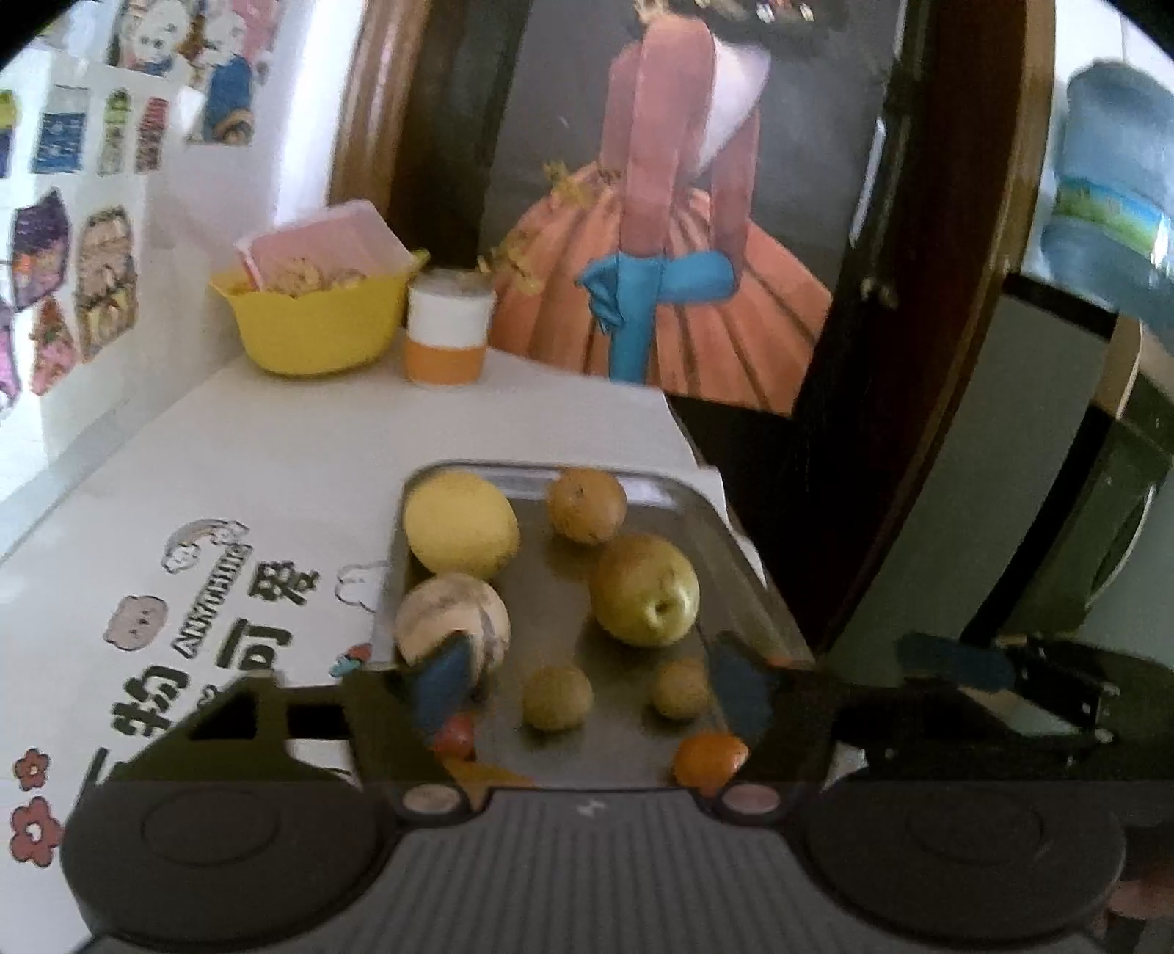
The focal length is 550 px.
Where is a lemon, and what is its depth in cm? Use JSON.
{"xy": [461, 525], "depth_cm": 25.8}
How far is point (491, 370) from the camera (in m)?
0.560
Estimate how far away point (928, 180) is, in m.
0.695
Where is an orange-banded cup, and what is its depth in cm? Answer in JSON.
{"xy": [445, 335], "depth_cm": 46.4}
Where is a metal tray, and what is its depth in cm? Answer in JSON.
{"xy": [731, 599], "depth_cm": 30.4}
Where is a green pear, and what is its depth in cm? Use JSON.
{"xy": [644, 589], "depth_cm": 23.4}
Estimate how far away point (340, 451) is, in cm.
36.8
